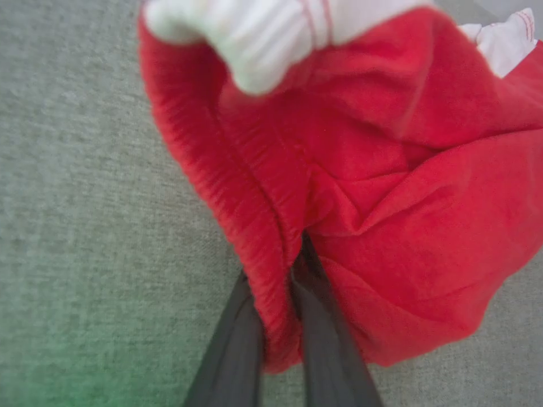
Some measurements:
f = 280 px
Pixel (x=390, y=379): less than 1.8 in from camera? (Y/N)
N

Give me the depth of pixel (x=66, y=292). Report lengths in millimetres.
roughly 78 mm

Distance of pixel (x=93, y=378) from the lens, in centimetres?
roughly 7.5 cm

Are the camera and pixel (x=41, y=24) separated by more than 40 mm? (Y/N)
Y

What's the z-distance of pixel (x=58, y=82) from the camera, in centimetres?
roughly 8.9 cm

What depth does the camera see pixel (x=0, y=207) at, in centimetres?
roughly 7.7 cm

